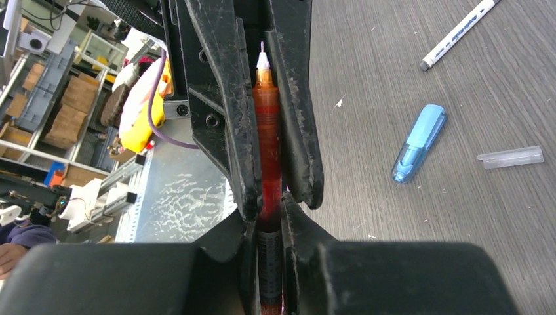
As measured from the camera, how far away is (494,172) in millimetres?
250

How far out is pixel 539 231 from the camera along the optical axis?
21.7cm

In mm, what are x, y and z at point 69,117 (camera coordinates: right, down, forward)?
(-2423, -509, 3309)

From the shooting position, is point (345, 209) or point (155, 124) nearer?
point (345, 209)

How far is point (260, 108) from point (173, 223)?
1.819 ft

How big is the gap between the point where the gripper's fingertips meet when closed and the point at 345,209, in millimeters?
209

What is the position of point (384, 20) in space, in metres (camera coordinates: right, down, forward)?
(0.156, -0.200, 0.399)

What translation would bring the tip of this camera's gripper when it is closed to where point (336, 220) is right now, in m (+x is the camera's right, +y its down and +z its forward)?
(0.076, 0.053, 0.190)

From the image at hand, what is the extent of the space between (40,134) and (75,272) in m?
4.015

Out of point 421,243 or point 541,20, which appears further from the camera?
point 541,20

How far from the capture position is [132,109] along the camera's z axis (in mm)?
839

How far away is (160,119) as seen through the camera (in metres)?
0.769

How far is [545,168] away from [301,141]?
257 mm

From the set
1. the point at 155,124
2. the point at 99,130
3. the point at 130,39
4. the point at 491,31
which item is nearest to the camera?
the point at 491,31

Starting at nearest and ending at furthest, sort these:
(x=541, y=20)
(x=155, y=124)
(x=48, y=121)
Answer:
(x=541, y=20) → (x=155, y=124) → (x=48, y=121)

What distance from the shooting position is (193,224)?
21.00 inches

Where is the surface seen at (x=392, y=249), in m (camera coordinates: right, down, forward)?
(0.014, 0.010, 0.033)

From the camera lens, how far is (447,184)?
0.893 ft

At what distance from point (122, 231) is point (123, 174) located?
18.8cm

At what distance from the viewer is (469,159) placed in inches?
10.48

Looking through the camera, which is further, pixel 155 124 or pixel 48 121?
pixel 48 121

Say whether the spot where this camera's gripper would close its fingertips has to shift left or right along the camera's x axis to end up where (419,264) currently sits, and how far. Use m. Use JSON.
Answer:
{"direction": "right", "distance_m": 0.020}

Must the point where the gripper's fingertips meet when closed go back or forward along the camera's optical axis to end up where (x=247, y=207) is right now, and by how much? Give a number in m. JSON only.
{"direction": "back", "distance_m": 0.066}

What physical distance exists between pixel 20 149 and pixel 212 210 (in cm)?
353.5

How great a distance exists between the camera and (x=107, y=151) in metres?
3.582

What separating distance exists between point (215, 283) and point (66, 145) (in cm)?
408.9

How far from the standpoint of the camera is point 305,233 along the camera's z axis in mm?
86
